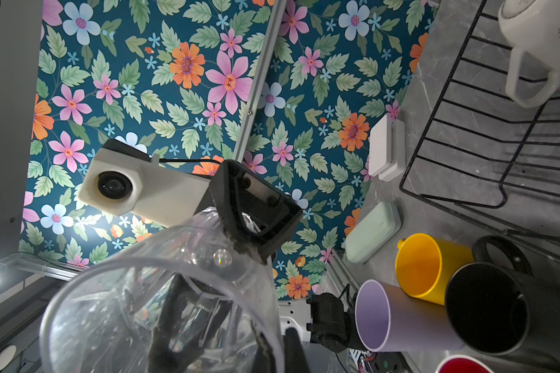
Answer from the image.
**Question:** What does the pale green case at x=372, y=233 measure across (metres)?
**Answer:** 0.076 metres

